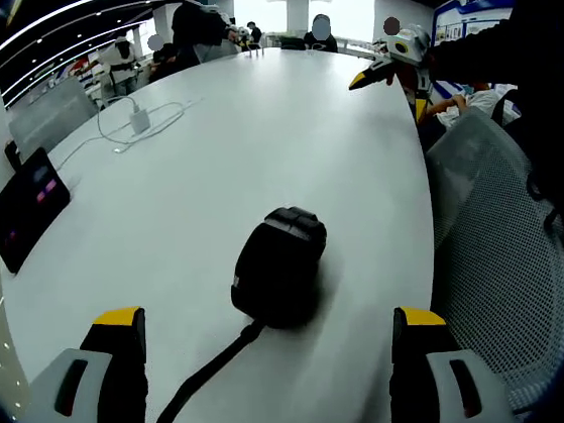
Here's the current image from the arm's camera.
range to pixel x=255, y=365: 6in
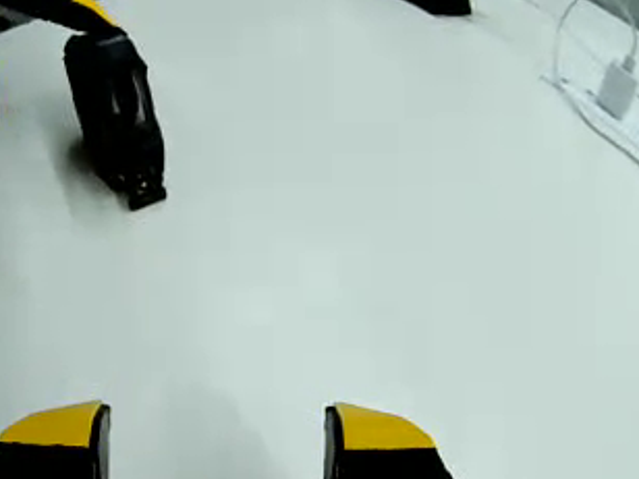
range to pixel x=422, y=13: 19in
